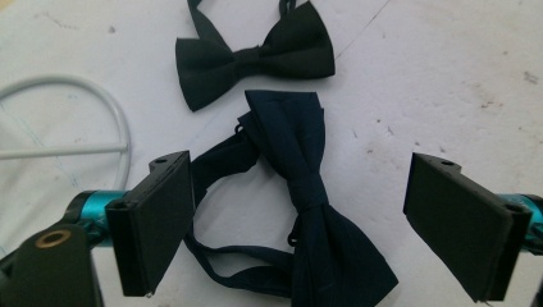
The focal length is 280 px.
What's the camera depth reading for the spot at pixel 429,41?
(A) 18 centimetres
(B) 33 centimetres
A
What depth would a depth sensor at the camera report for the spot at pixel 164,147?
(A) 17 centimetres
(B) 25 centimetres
A
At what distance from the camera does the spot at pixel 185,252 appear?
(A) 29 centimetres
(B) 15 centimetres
B
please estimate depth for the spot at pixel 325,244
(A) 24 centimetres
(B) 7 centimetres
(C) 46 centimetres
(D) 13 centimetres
D
